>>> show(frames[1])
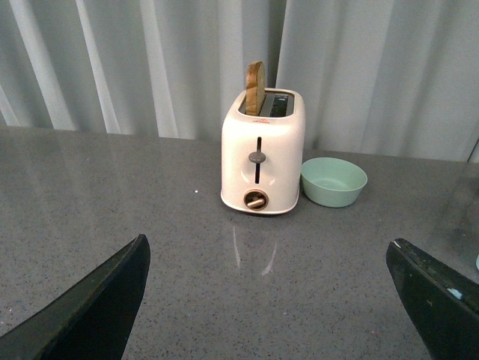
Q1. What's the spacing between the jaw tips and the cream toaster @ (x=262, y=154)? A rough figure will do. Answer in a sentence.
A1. Measured from the fingertips, the cream toaster @ (x=262, y=154) is 328 millimetres away.

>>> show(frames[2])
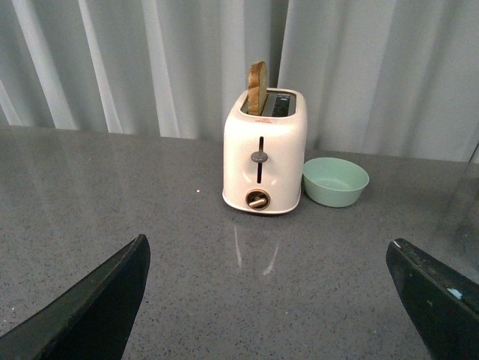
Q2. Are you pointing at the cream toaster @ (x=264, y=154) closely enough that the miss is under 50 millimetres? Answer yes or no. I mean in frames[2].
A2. No.

